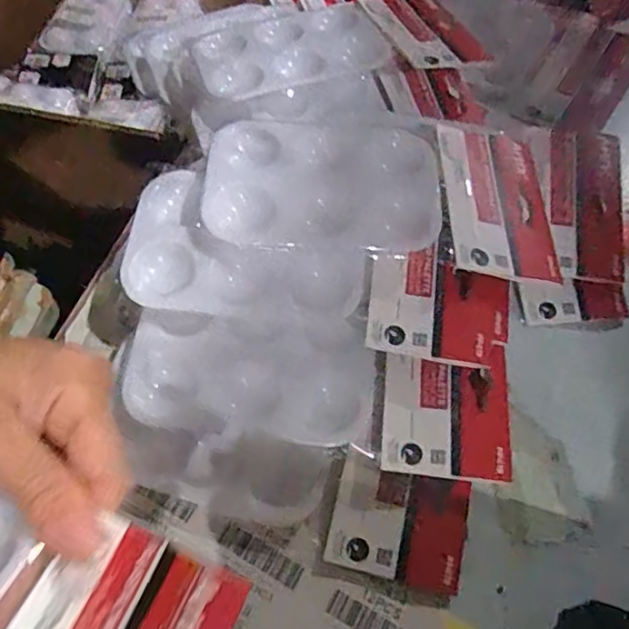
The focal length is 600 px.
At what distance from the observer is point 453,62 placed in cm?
39.9

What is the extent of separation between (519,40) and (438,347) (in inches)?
11.64

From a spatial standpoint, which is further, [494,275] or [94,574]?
[494,275]

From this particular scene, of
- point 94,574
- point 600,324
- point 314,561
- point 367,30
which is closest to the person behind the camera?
point 94,574

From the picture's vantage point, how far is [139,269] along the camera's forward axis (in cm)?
31.1

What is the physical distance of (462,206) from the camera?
1.057 feet

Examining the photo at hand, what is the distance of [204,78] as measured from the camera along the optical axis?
1.249 feet

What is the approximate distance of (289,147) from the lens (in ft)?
1.11

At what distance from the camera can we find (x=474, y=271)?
0.31m

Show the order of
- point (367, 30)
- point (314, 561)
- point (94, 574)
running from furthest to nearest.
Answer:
point (367, 30) → point (314, 561) → point (94, 574)

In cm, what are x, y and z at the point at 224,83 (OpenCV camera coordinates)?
(-5.6, -14.4, 37.4)

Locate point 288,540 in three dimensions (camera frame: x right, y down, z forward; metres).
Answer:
(-0.012, 0.108, 0.288)

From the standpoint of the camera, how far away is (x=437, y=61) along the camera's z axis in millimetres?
397

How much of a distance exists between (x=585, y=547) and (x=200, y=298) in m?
0.23

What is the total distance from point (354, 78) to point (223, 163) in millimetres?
119

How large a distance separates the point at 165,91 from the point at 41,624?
1.137ft

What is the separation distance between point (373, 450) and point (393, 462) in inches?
0.44

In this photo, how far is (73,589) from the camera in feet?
0.63

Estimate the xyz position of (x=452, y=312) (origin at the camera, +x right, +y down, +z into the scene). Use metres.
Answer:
(0.071, -0.001, 0.309)

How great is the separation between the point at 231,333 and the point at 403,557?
0.14 m

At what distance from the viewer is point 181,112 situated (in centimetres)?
41.0

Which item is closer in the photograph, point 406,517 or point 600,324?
point 406,517

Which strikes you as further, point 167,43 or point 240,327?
point 167,43
